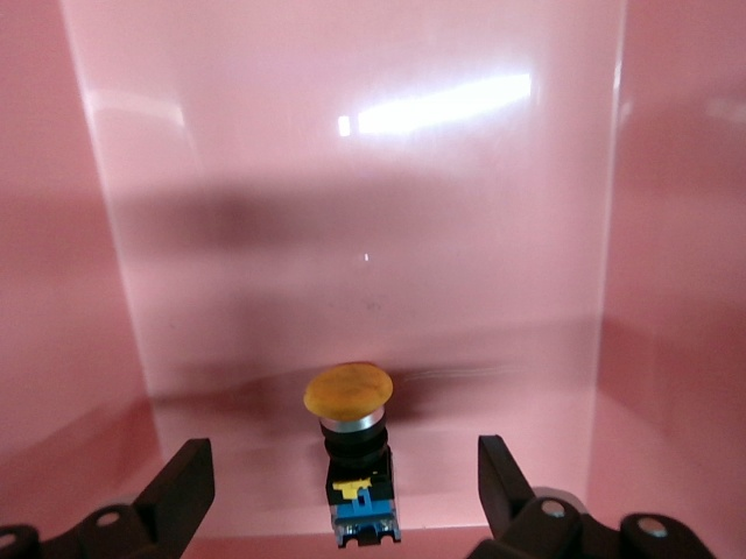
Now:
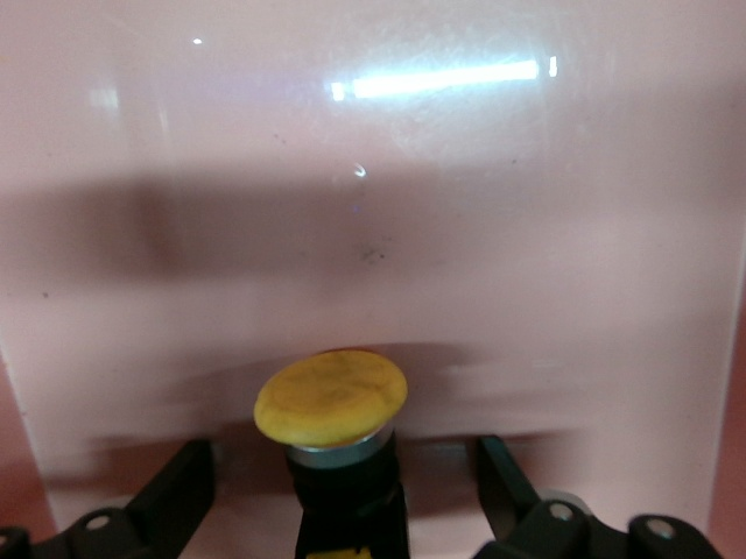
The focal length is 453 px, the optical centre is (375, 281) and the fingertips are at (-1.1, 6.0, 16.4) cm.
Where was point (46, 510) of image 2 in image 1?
[152, 420]
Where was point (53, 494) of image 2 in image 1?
[157, 409]
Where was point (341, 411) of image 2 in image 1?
[354, 401]
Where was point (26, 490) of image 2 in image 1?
[142, 405]
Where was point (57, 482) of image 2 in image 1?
[161, 398]
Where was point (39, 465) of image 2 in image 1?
[148, 384]
